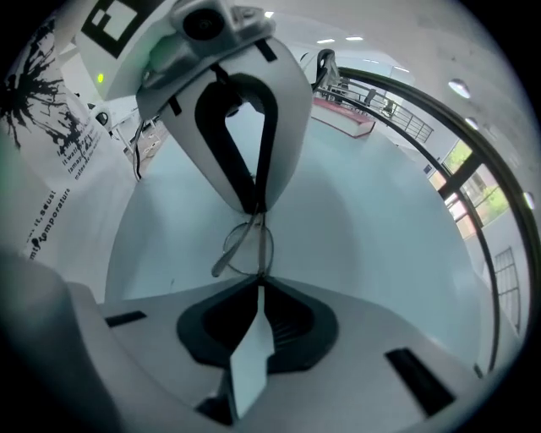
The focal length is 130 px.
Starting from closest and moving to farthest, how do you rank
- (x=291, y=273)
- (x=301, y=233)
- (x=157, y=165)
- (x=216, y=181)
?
(x=216, y=181) < (x=291, y=273) < (x=301, y=233) < (x=157, y=165)

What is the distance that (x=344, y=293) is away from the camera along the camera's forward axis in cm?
11.5

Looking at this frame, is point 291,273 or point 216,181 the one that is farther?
point 291,273

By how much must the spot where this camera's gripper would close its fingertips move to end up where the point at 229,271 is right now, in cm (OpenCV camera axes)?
(-3.0, 0.6, 1.9)

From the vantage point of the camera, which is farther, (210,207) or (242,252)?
(210,207)

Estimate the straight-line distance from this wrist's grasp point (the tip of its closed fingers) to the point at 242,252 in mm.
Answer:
34

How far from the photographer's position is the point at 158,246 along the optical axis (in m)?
0.132

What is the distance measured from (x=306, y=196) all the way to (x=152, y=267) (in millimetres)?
221

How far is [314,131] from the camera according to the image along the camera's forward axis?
0.301 metres

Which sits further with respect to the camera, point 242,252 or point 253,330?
point 242,252

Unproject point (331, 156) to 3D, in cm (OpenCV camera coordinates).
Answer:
(13.8, -12.0, 23.3)

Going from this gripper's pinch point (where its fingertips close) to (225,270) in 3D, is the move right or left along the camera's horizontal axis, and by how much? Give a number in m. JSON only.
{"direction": "left", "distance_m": 0.035}

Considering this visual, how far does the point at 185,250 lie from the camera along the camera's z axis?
0.430 feet

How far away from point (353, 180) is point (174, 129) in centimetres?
25.5

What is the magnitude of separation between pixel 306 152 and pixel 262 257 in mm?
220

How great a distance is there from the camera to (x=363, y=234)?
0.467 feet

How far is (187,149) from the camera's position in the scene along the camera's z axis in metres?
0.072

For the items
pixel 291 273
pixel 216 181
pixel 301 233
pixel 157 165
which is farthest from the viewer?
pixel 157 165

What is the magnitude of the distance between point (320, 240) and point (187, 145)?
0.508 ft

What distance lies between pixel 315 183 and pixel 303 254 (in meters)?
0.114

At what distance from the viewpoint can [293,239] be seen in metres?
0.141

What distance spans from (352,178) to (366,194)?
0.041m

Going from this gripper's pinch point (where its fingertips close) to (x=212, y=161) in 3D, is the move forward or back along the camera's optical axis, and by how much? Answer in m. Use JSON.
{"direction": "back", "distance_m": 0.033}

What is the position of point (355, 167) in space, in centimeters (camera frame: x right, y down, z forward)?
(18.2, -9.5, 21.8)

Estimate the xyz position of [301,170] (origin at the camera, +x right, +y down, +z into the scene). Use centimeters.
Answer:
(6.2, -7.6, 20.6)

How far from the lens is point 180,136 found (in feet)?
0.219

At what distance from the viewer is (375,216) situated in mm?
157
